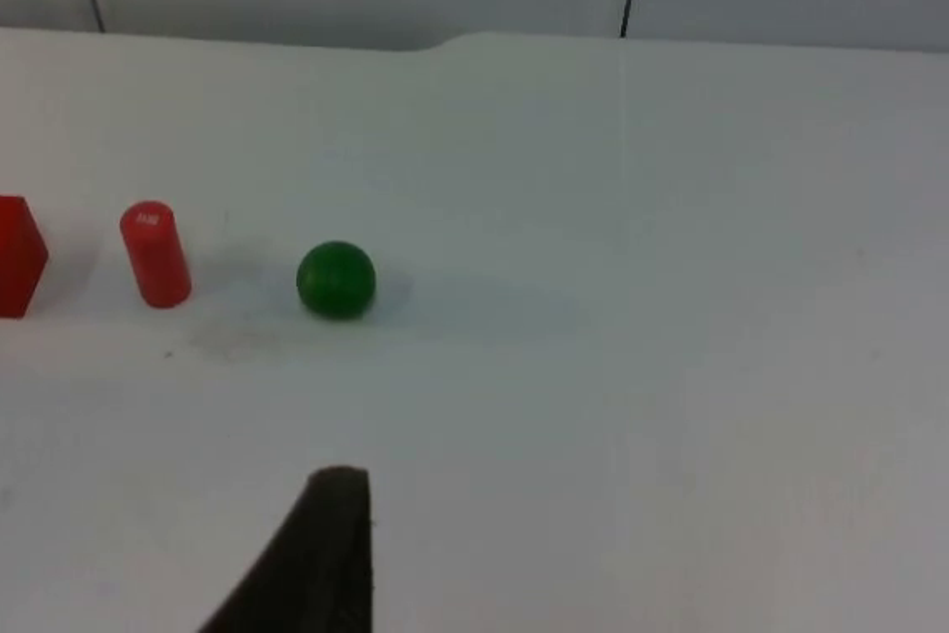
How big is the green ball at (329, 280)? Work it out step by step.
Real size ≈ 4.3 cm
Endpoints: (297, 280), (375, 280)
Size in pixels = 375 - 297 = 78 px
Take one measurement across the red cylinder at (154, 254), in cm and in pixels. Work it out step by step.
Real size ≈ 2.7 cm
Endpoints: (132, 262), (181, 246)
Size in pixels = √((181 - 132)² + (262 - 246)²) = 52 px
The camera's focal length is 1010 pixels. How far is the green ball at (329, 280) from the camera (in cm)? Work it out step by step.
Depth = focal length × real size / size in pixels = 1010 × 4.3 / 78 = 55.7 cm
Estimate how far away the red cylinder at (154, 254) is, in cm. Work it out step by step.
Depth = focal length × real size / size in pixels = 1010 × 2.7 / 52 = 52.4 cm
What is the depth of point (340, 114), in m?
0.69
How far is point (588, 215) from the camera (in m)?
0.63
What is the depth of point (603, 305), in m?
0.58
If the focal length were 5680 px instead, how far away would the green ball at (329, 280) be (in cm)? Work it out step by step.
Depth = focal length × real size / size in pixels = 5680 × 4.3 / 78 = 313.1 cm
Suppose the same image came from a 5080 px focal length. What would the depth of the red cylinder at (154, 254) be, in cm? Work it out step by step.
Depth = focal length × real size / size in pixels = 5080 × 2.7 / 52 = 263.8 cm
